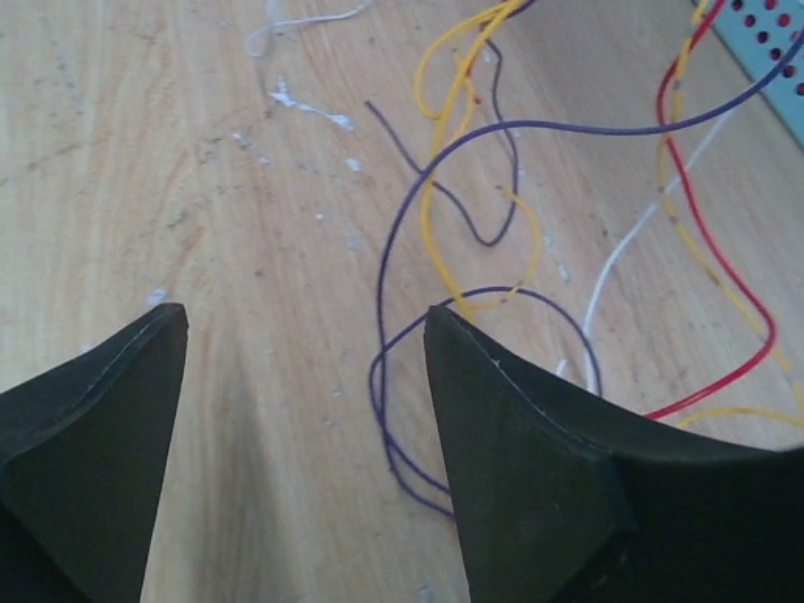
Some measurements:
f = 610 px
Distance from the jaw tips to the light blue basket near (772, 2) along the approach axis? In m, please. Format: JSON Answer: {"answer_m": 0.304}
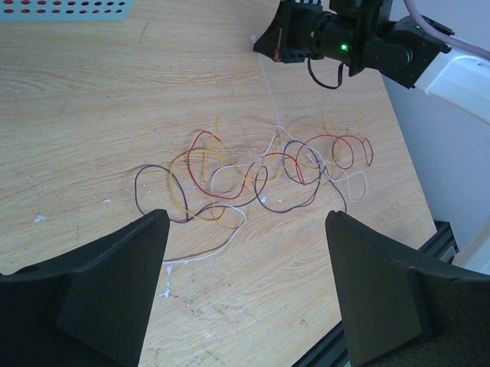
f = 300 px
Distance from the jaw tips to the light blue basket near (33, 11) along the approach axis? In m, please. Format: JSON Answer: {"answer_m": 0.274}
